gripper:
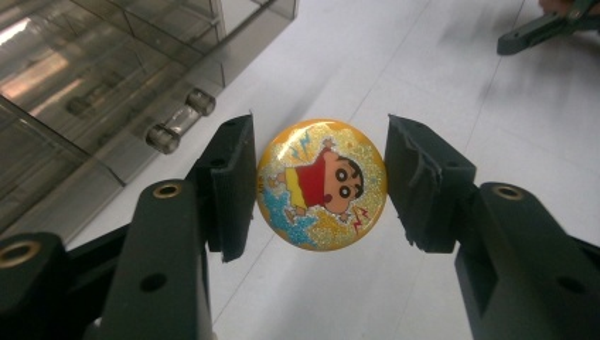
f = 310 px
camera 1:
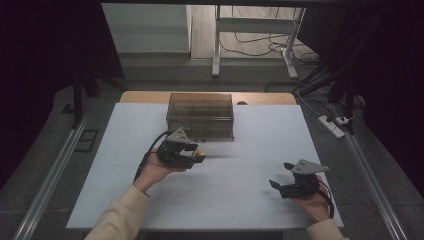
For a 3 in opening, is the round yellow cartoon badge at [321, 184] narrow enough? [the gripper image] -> yes
